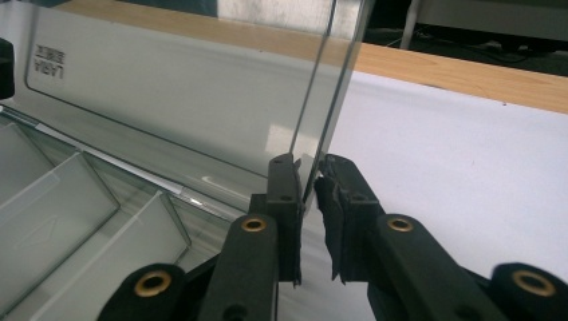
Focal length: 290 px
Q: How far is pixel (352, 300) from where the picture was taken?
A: 4.7 in
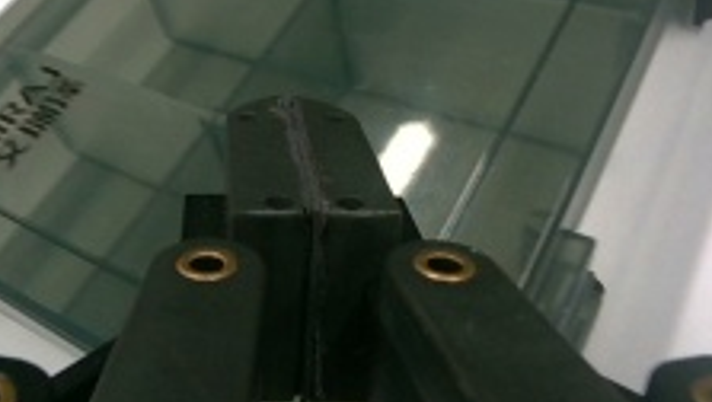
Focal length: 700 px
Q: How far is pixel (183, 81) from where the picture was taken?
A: 7.8 in
